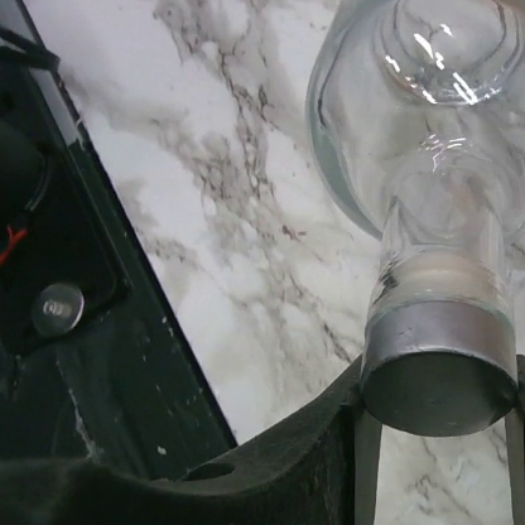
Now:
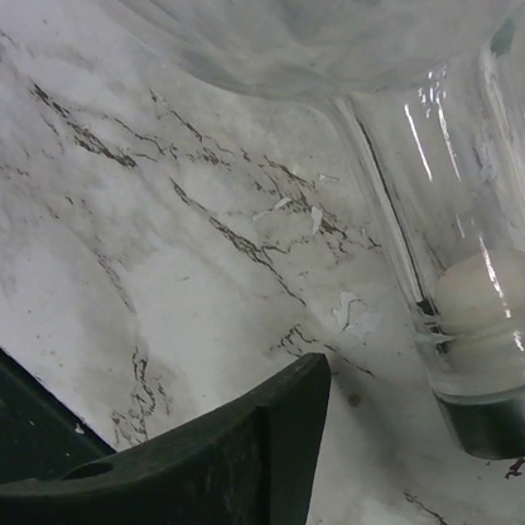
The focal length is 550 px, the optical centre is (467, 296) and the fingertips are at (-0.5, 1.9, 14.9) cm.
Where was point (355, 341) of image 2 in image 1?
[461, 490]
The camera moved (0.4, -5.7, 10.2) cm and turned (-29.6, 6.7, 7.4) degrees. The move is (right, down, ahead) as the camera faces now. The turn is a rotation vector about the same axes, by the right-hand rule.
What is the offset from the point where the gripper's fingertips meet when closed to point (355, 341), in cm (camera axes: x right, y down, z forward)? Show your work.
In image 1: (461, 490)
Lens distortion: small
Corrected for the turn = (461, 490) rotated by (29.6, -6.7, -7.4) degrees = (403, 201)
Shift in y = 201 - 341 = -140 px
Pixels from centre = 201 - 296 = -95 px
Depth = (focal length * move down - pixels from centre * move ahead) / shift = (550 * (-5.7) - (-95) * 10.2) / (-140) = (-3135 - (-969)) / (-140) = -2166 / (-140) = 15.5 cm
Right of the camera = (x - centre x) * depth / focal length = (355 - 467) * 15.5 / 550 = -3.2 cm
Down from the camera = (y - centre y) * depth / focal length = (341 - 296) * 15.5 / 550 = 1.3 cm
From the fingertips = (right, down, depth) - fingertips = (-3.2, 1.3, 15.5) - (-0.5, 1.9, 14.9) = (-2.7, -0.6, 0.6) cm
Would closing now pinch that exact spot? maybe
